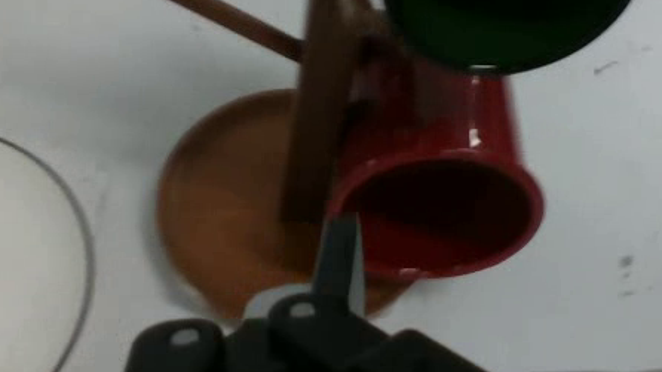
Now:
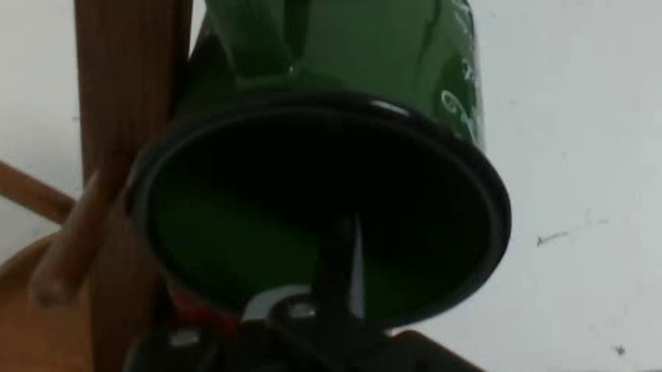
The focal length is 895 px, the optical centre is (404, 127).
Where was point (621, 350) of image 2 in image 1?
out of view
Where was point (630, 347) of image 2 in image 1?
out of view
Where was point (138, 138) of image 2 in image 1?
out of view
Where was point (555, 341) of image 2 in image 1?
[626, 144]
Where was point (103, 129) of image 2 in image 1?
out of view
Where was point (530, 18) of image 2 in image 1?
out of view
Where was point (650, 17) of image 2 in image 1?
out of view
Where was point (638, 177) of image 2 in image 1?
out of view
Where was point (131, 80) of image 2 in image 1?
out of view
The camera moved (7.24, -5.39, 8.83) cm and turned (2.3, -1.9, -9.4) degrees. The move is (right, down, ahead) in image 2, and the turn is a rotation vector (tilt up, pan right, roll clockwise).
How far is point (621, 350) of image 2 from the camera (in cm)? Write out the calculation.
Match in image 1: out of view, so can't triangulate
Depth: about 46.8 cm
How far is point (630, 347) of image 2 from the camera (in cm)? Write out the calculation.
Match in image 1: out of view, so can't triangulate
Depth: about 47.1 cm
